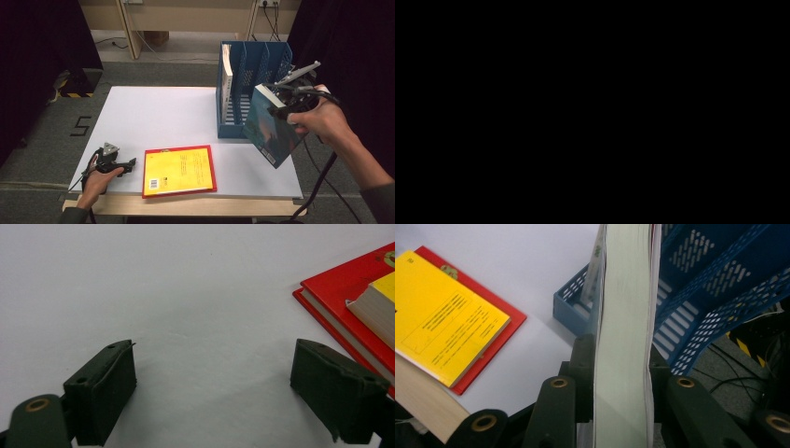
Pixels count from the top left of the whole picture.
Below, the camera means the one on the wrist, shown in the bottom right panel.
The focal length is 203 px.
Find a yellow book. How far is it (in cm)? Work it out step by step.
Position in the image: (445, 317)
Edge pixels: (407, 357), (458, 281)
Size in pixels = √((458 - 407)² + (357 - 281)²) = 92 px
Real size ≈ 14.6 cm
Depth = focal length × real size / size in pixels = 203 × 14.6 / 92 = 32.2 cm
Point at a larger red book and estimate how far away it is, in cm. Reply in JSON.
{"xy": [515, 321], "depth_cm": 37.8}
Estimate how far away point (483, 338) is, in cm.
34.3
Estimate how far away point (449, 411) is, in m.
0.34
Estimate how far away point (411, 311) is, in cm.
33.2
